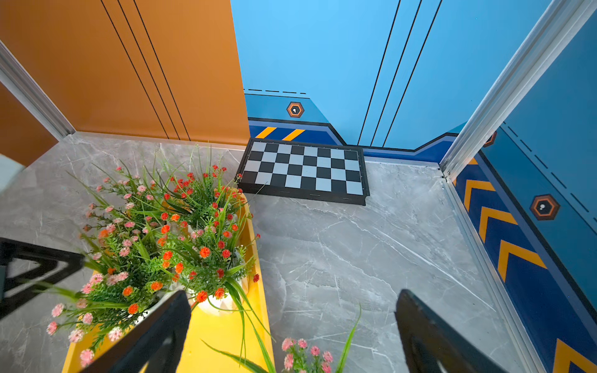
**How long is the checkered board physically?**
31.4 cm

**Please report the distance between the lens and the checkered board.**
52.0 cm

